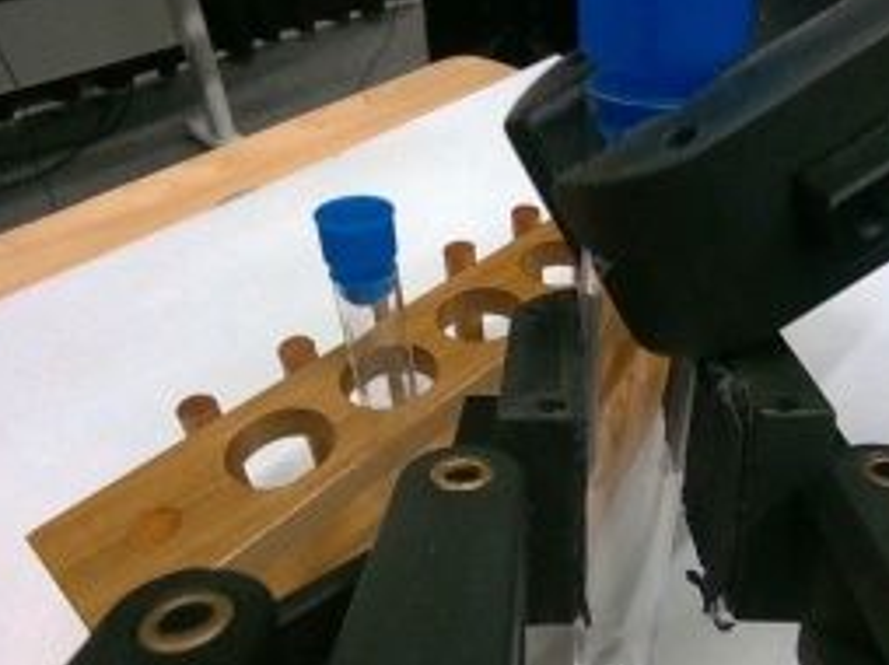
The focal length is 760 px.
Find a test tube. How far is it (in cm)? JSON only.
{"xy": [355, 218], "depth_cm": 15.7}
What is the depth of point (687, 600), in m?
0.23
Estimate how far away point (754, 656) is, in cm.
21.5
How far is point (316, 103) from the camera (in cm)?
194.5
